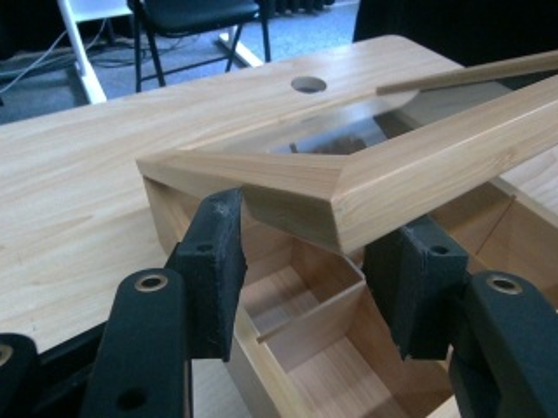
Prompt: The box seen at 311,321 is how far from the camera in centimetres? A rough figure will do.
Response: I'd say 21 cm.

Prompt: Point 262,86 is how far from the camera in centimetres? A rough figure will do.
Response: I'd say 52 cm.

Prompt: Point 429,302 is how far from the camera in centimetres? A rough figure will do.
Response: I'd say 8 cm.

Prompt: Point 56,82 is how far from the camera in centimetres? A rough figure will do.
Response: I'd say 168 cm.

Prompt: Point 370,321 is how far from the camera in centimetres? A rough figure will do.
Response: I'd say 23 cm.

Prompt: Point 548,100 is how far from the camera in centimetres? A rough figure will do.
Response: I'd say 13 cm.

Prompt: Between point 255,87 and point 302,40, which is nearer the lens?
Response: Closer: point 255,87

